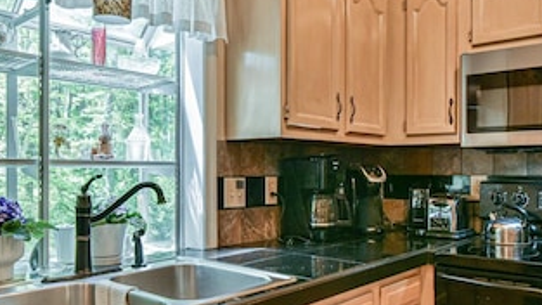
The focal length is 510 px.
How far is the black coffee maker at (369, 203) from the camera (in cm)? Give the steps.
Edge pixels: (367, 165), (365, 234)
Physical size ≈ 34.6 cm
Apparent size = √((367 − 365)² + (234 − 165)²) = 69 px
Distance from the camera = focal length × physical size ÷ apparent size = 510 × 34.6 ÷ 69 = 255.7 cm
